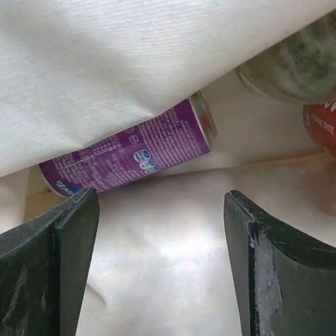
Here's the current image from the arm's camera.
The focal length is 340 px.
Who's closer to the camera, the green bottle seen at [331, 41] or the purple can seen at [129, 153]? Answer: Pretty sure it's the green bottle.
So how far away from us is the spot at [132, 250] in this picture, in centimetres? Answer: About 23 cm from the camera.
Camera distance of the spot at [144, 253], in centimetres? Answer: Approximately 23 cm.
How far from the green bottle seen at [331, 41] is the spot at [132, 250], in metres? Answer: Around 0.17 m.
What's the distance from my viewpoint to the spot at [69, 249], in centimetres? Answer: About 11 cm.
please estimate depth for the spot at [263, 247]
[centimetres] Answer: That's 9 cm.
